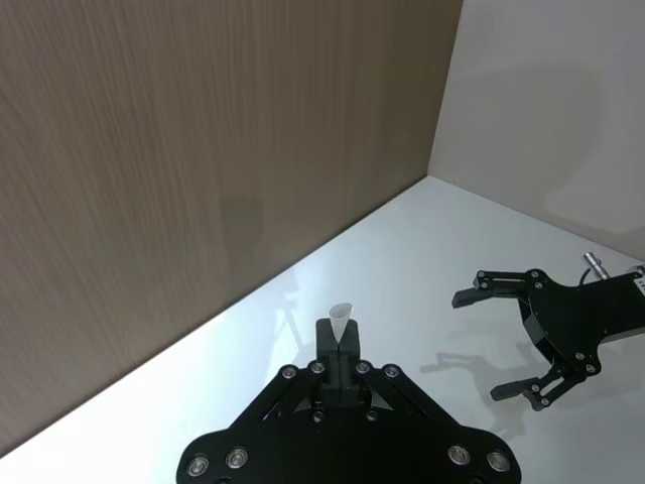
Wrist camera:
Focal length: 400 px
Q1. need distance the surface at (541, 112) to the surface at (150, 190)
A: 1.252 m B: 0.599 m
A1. B

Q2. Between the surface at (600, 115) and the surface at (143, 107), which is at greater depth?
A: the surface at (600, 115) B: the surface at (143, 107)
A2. A

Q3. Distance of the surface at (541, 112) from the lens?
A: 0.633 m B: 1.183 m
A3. A

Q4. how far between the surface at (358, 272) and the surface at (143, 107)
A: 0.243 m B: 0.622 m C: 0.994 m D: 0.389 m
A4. D

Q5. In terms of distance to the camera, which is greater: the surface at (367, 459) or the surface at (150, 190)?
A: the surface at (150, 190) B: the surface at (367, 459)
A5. A

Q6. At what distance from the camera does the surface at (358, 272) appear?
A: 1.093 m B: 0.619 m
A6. B

